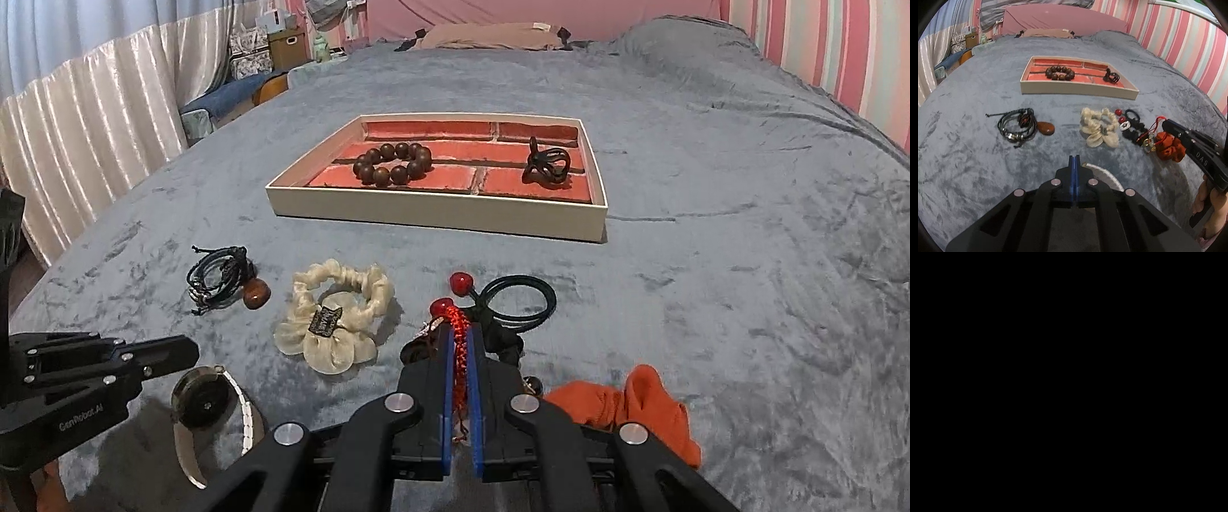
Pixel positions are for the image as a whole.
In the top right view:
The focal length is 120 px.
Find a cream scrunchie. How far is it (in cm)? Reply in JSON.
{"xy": [1099, 130], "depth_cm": 18.7}
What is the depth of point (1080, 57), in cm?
54.8
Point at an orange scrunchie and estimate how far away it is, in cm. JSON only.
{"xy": [1169, 148], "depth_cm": 18.6}
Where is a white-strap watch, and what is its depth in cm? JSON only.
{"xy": [1106, 175], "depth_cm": 14.4}
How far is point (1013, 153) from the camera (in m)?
0.159
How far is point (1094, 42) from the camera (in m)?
1.196
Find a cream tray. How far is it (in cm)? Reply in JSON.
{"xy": [1073, 90], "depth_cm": 27.5}
